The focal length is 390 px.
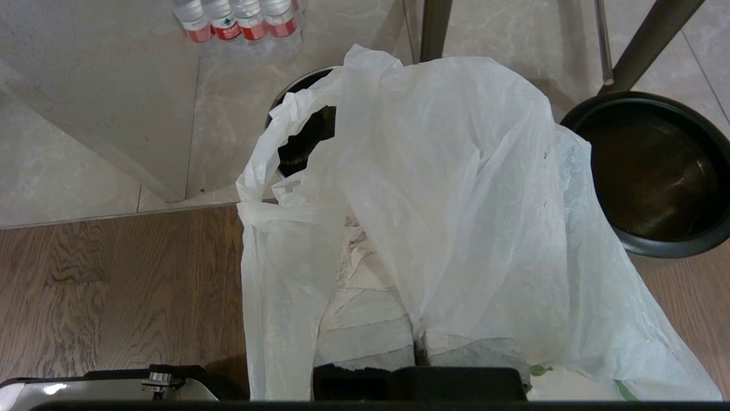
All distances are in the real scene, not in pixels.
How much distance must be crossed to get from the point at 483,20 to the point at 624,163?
582 millimetres

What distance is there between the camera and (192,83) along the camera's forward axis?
2.867 feet

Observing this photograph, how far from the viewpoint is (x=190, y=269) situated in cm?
74.0

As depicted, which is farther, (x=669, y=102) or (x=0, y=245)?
(x=0, y=245)

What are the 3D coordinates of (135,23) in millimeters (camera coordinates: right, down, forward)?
(-402, -319, 674)

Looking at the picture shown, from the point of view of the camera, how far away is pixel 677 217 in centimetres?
45.6

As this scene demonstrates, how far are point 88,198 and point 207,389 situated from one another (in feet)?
1.94

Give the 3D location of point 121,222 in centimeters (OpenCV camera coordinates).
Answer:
(-49.6, 3.5, 78.5)

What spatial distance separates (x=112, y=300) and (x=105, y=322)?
0.04 m

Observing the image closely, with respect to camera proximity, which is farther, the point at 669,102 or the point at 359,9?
the point at 359,9

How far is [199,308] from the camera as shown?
71.3 cm

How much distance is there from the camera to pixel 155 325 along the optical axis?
709 millimetres

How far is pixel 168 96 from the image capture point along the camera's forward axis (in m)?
0.76

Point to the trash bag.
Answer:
(459, 228)

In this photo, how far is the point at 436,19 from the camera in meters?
0.57

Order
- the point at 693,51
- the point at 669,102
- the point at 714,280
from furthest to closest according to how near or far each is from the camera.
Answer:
1. the point at 693,51
2. the point at 714,280
3. the point at 669,102

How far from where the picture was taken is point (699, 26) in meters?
0.89

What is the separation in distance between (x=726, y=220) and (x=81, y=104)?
31.40 inches
